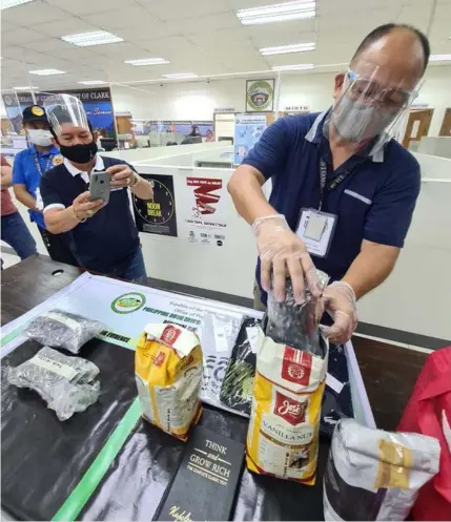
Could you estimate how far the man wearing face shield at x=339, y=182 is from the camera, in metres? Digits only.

1.008

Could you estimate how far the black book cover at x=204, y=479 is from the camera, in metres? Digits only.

0.567

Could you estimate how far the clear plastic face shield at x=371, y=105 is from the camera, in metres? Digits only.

0.906

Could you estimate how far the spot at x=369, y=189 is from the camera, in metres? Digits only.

0.966

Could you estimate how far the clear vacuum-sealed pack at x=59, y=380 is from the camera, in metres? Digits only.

0.684

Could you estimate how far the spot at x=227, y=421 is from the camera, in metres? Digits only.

0.674

